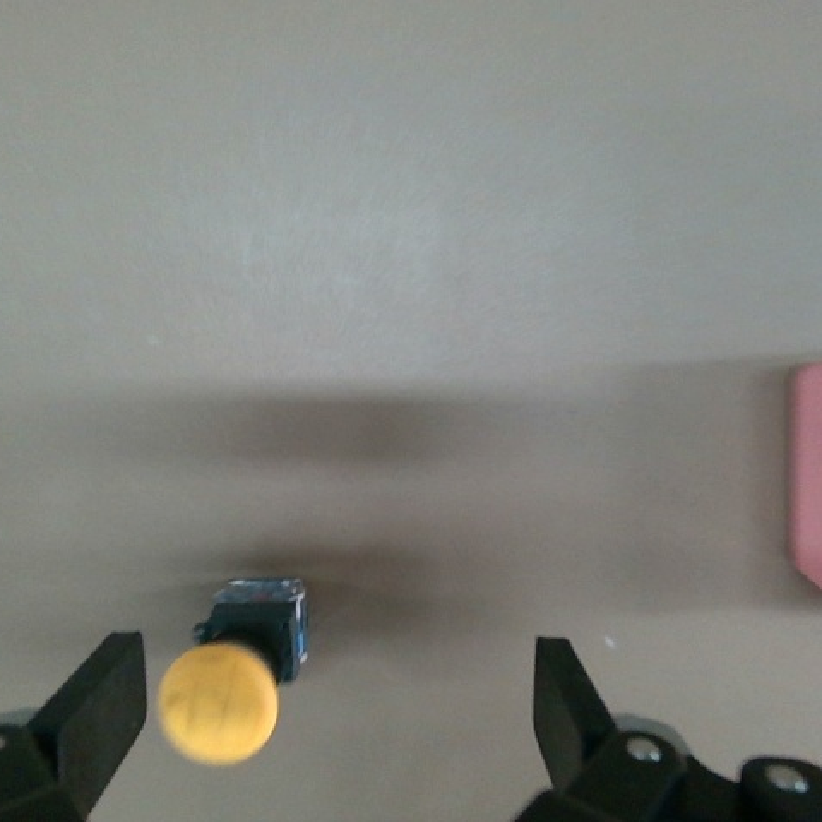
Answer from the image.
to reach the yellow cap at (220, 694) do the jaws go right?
No
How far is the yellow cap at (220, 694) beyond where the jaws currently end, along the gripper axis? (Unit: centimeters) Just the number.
4.0
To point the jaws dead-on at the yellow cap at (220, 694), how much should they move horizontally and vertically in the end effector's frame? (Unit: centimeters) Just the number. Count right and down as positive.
[-4.2, 3.3]
